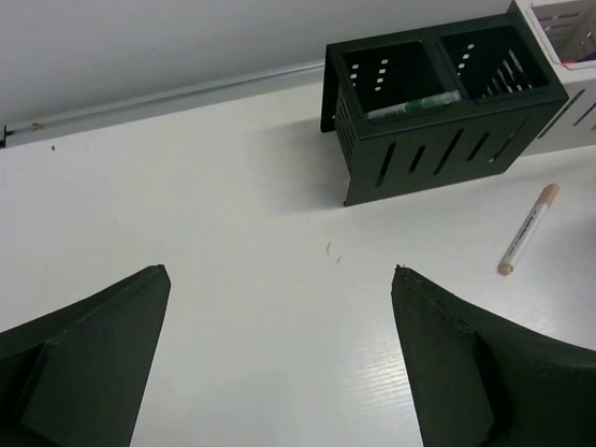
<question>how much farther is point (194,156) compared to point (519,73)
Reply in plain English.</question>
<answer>Measured from the camera, point (194,156) sits behind point (519,73) by 90 millimeters.</answer>
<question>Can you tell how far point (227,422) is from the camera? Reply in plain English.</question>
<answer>Point (227,422) lies at roughly 374 millimeters from the camera.</answer>
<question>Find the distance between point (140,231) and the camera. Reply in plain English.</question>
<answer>Seen from the camera, point (140,231) lies at a depth of 451 millimeters.</answer>
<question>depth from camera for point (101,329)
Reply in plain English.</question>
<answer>Point (101,329) sits 100 millimeters from the camera.</answer>
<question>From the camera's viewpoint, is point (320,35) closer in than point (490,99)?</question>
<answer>no</answer>
